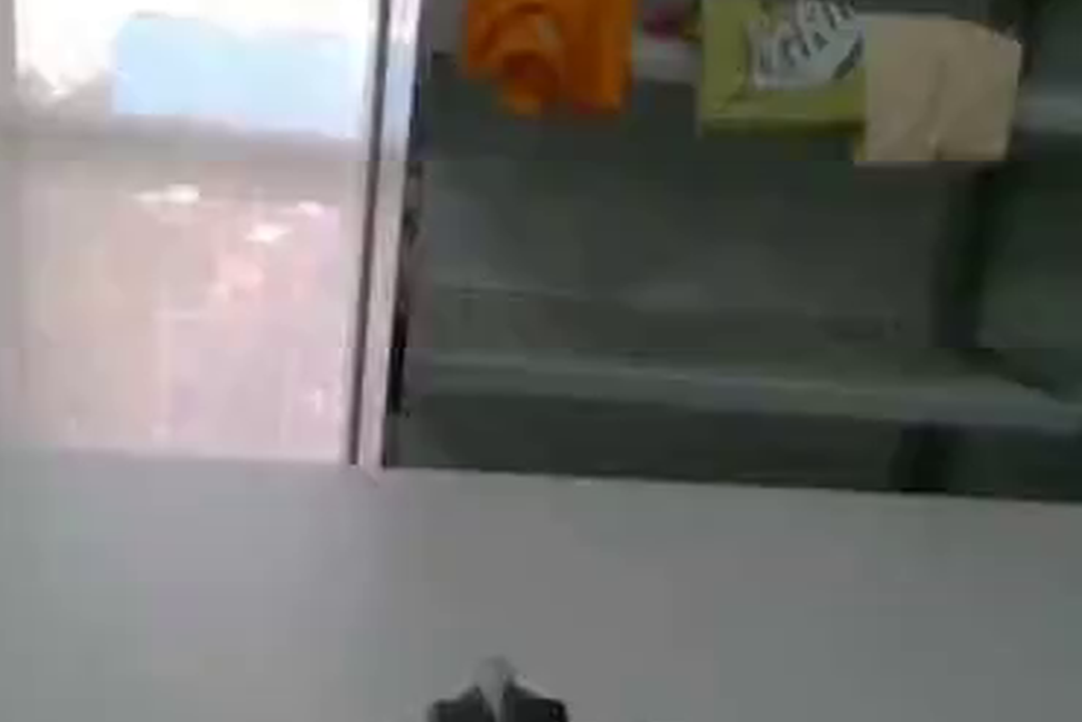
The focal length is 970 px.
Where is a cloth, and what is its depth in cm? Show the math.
Pixel: (545, 7)
Opposite edges: (463, 38), (630, 38)
Apparent size = 630 - 463 = 167 px
Actual size ~ 17.6 cm
Distance = focal length * actual size / apparent size = 970 * 17.6 / 167 = 102.2 cm
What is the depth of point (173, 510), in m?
0.488
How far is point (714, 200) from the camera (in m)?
1.454
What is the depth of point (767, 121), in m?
1.043
